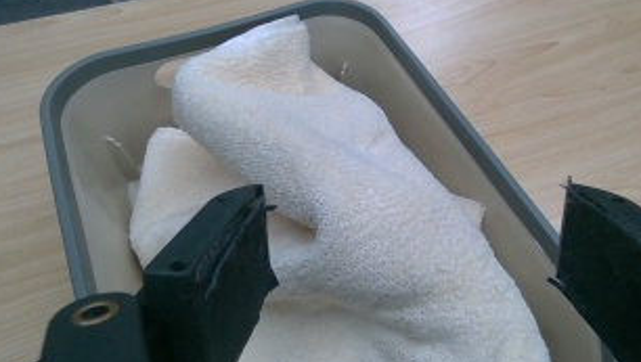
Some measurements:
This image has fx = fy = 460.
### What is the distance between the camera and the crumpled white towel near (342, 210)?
16.2 cm

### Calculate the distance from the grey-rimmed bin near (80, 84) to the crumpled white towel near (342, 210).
18.0 cm

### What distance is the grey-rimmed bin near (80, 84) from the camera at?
26.1 cm

